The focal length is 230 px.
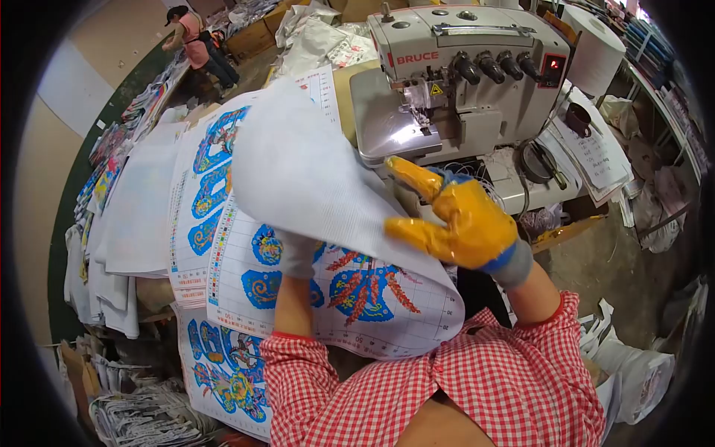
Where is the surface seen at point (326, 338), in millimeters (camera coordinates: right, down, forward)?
(-78, 230, 412)

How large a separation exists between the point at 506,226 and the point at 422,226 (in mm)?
81

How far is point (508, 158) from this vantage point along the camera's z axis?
0.362 metres

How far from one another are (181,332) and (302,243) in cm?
89.3

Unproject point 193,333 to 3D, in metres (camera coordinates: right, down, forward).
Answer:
(-0.694, 0.450, 0.650)

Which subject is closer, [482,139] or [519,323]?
[519,323]

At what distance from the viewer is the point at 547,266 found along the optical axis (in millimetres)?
905

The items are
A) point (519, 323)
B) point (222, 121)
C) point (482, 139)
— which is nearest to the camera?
point (519, 323)

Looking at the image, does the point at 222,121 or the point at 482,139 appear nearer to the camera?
the point at 482,139

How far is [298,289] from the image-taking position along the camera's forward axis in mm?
308

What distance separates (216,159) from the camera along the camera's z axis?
506 millimetres

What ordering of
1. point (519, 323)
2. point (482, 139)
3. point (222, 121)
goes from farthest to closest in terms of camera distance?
point (222, 121) → point (482, 139) → point (519, 323)

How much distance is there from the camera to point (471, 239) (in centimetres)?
17.0

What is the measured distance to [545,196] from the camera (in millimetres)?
323

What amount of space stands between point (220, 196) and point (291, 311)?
34.0cm

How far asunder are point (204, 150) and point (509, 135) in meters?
0.770

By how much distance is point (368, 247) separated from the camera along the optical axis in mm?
261

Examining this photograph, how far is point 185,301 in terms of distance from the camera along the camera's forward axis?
43.6 cm

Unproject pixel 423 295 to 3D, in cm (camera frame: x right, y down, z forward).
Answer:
(9.8, 12.5, 37.2)

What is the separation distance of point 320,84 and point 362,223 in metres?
0.490

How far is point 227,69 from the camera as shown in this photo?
1.934 meters

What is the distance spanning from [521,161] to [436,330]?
0.336 m
